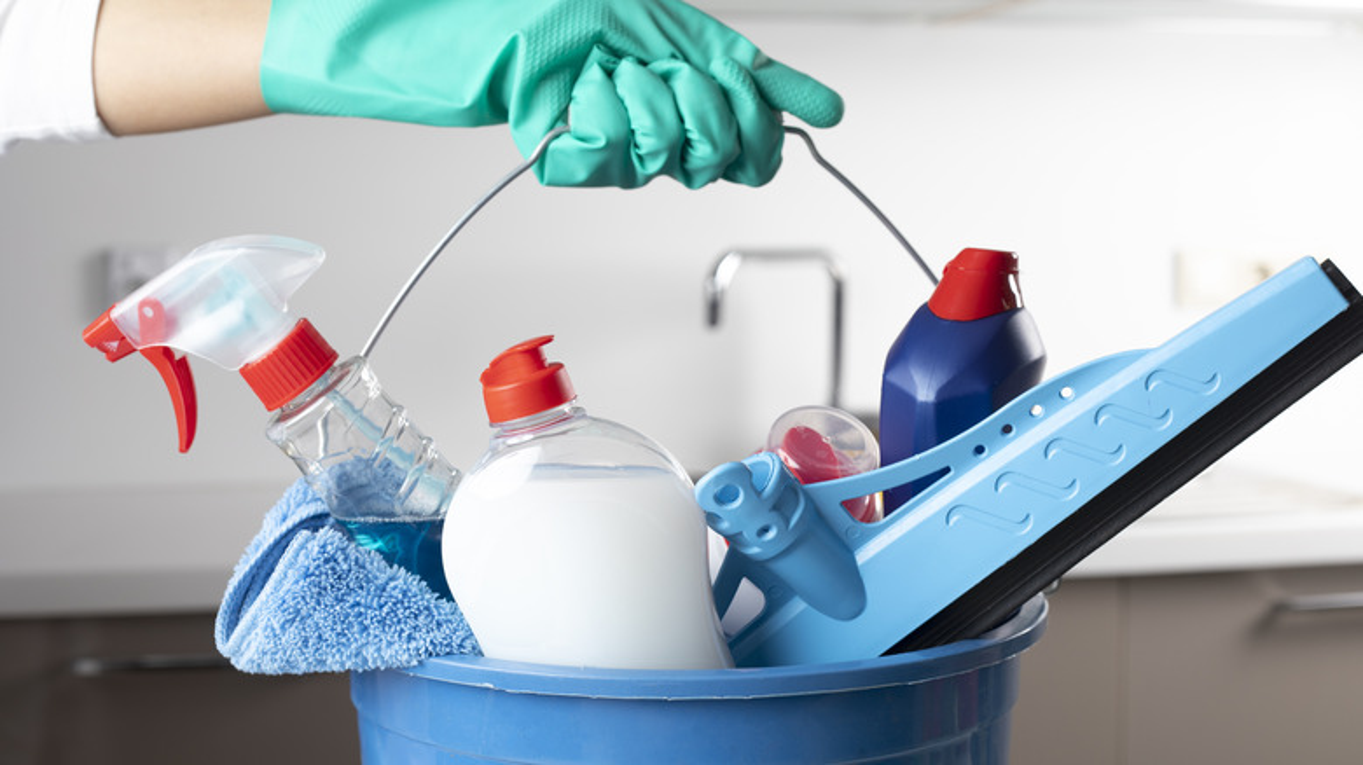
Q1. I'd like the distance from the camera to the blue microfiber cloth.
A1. 0.804 metres

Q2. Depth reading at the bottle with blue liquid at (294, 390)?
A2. 0.822 metres

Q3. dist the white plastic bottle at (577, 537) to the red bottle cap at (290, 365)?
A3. 0.139 metres

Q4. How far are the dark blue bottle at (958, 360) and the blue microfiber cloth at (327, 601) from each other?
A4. 0.280 metres

